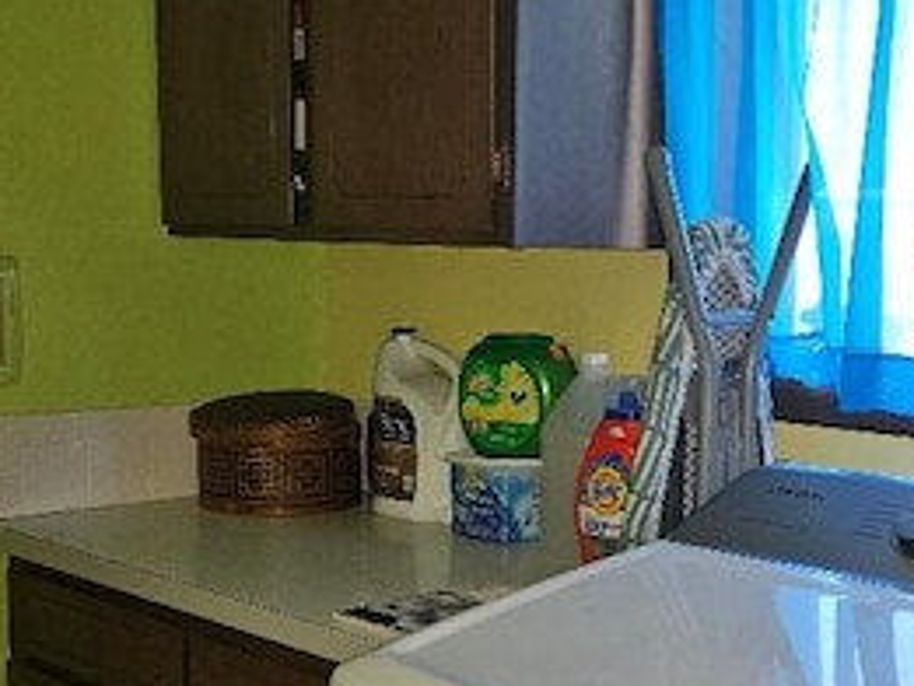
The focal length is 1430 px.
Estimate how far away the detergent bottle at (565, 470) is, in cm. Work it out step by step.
Opposite edges: (598, 352), (549, 565)
Actual size ~ 31.7 cm
Apparent size = sqrt((598 - 549)**2 + (565 - 352)**2) = 219 px
Depth = focal length * actual size / apparent size = 1430 * 31.7 / 219 = 207.0 cm
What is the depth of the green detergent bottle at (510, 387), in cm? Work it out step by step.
Opposite edges: (517, 332), (517, 459)
Actual size ~ 19.3 cm
Apparent size = 459 - 332 = 127 px
Depth = focal length * actual size / apparent size = 1430 * 19.3 / 127 = 217.3 cm
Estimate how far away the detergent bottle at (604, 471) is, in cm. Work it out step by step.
Opposite edges: (619, 390), (592, 562)
Actual size ~ 22.3 cm
Apparent size = sqrt((619 - 592)**2 + (562 - 390)**2) = 174 px
Depth = focal length * actual size / apparent size = 1430 * 22.3 / 174 = 183.3 cm
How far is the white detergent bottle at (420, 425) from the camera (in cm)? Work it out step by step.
Opposite edges: (413, 326), (380, 512)
Actual size ~ 30.8 cm
Apparent size = sqrt((413 - 380)**2 + (512 - 326)**2) = 189 px
Depth = focal length * actual size / apparent size = 1430 * 30.8 / 189 = 233.0 cm
